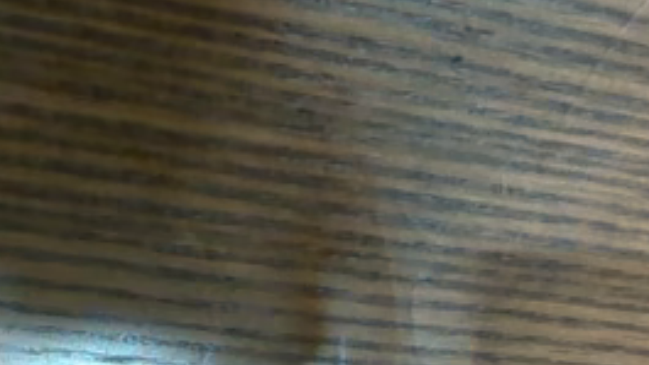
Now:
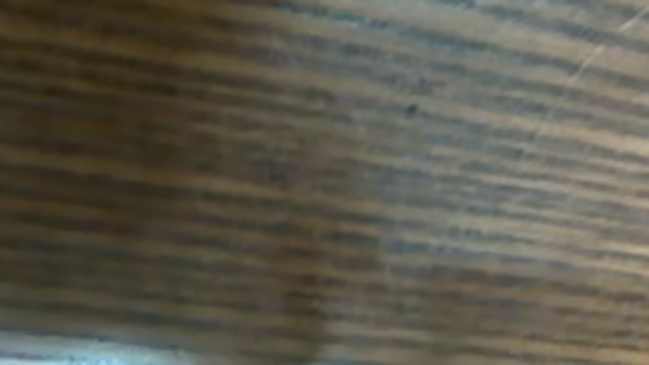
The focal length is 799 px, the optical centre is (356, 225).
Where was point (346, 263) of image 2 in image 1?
[384, 220]
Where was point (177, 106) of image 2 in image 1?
[213, 51]
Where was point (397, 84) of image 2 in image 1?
[442, 31]
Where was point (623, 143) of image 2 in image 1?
out of view
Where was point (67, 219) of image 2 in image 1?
[98, 169]
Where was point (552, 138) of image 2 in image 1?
[600, 91]
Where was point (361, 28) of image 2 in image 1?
out of view
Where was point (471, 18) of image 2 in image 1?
out of view
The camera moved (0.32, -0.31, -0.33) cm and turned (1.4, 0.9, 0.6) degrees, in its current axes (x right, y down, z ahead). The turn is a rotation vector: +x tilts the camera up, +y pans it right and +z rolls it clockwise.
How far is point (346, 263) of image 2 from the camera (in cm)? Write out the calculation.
Match in image 1: (384, 220)
Lens distortion: small
Corrected for the turn = (384, 220) rotated by (-1.4, -0.9, -0.6) degrees = (371, 239)
Shift in x = 371 - 346 = 25 px
Pixels from centre = 371 - 356 = 15 px
Depth = (focal length * move right - pixels from centre * move ahead) / shift = (799 * 0.32 - 15 * (-0.33)) / 25 = (255.68 - (-4.95)) / 25 = 260.63 / 25 = 10.4 cm
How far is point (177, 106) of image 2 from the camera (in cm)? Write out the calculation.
Match in image 1: (213, 51)
Lens distortion: small
Corrected for the turn = (213, 51) rotated by (-1.4, -0.9, -0.6) degrees = (199, 72)
Shift in y = 72 - 106 = -34 px
Pixels from centre = 72 - 225 = -153 px
Depth = (focal length * move down - pixels from centre * move ahead) / shift = (799 * (-0.31) - (-153) * (-0.33)) / (-34) = (-247.69 - 50.49) / (-34) = -298.18 / (-34) = 8.8 cm
